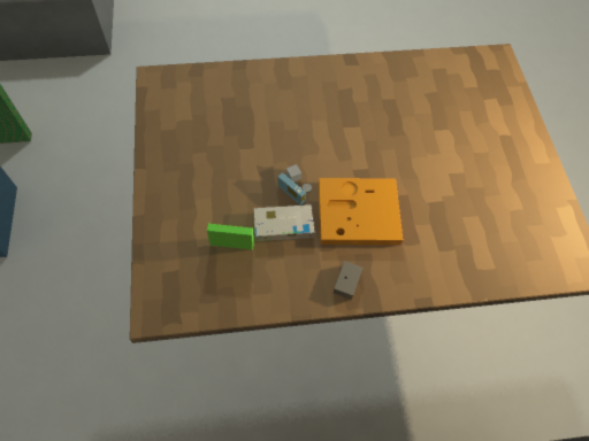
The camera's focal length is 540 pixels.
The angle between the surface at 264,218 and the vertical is 90°.
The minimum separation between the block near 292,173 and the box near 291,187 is 12 millimetres.
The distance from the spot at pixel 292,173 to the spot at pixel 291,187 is 47 millimetres.
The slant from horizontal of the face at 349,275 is 1°.
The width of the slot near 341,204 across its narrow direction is 22 millimetres.
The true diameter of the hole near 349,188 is 37 millimetres.
